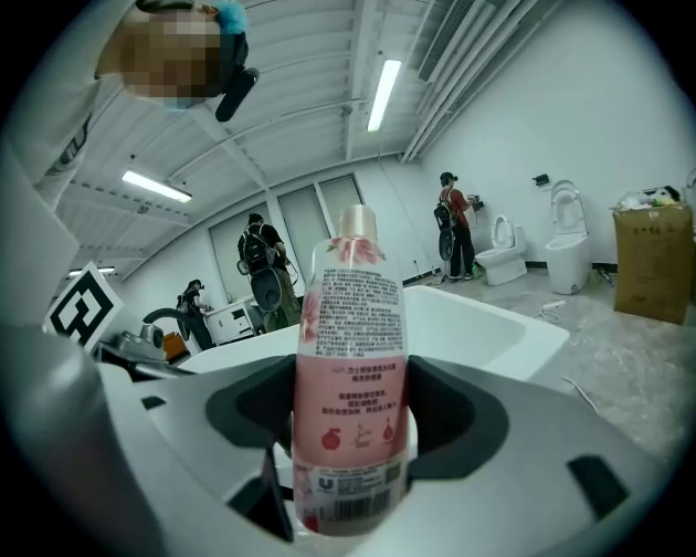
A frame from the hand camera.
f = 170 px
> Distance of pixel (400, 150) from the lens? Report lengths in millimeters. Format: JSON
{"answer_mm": 2926}
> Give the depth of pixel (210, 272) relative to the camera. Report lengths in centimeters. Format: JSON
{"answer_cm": 320.0}
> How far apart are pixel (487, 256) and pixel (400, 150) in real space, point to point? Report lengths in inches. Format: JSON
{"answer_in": 110.5}
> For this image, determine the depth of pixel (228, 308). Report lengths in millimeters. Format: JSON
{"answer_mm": 2738}
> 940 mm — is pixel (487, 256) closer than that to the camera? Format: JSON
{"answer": false}
